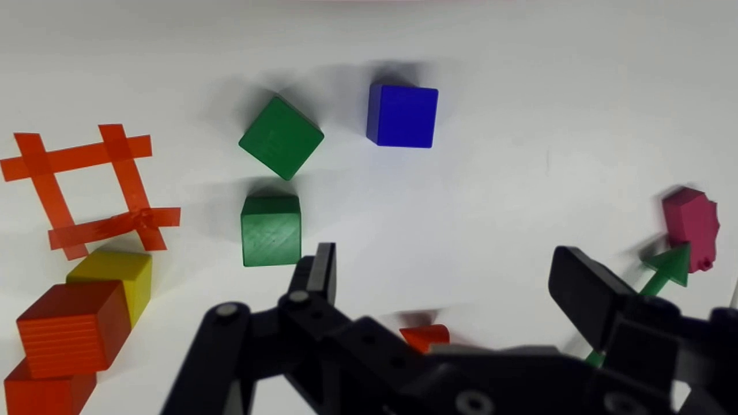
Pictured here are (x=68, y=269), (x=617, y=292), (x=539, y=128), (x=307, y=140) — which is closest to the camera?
(x=617, y=292)

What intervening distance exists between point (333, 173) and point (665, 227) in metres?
0.416

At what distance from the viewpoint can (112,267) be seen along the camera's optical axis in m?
0.337

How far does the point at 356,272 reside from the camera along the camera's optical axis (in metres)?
0.419

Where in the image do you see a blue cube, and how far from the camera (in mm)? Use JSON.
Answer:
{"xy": [406, 116], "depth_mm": 329}

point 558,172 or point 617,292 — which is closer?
point 617,292

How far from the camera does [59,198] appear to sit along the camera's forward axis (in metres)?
0.340

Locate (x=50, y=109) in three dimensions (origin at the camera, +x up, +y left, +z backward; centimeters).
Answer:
(7.9, 25.3, -32.0)

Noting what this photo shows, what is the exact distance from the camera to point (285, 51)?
341 millimetres

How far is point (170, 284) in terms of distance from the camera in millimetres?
383

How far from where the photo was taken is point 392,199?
15.86 inches

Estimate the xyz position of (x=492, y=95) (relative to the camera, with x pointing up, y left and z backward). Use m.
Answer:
(0.110, -0.128, -0.391)

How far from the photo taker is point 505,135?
0.407 m

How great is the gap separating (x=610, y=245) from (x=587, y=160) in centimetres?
11.9

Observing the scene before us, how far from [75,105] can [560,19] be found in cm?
44.0

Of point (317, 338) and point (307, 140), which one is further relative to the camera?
point (307, 140)

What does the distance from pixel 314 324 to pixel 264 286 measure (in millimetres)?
316

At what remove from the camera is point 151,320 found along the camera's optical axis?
0.390 meters
